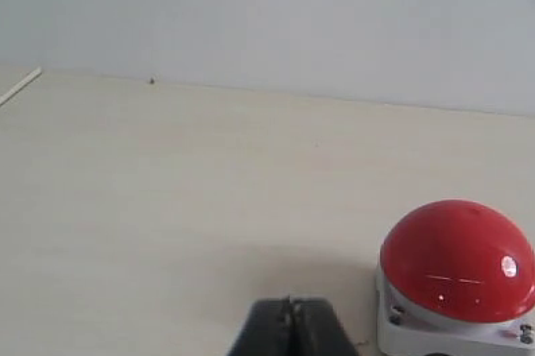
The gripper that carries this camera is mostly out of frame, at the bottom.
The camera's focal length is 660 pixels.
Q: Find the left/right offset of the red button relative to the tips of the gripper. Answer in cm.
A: Right by 9.3 cm
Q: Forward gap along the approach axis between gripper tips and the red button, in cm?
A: 21.9 cm
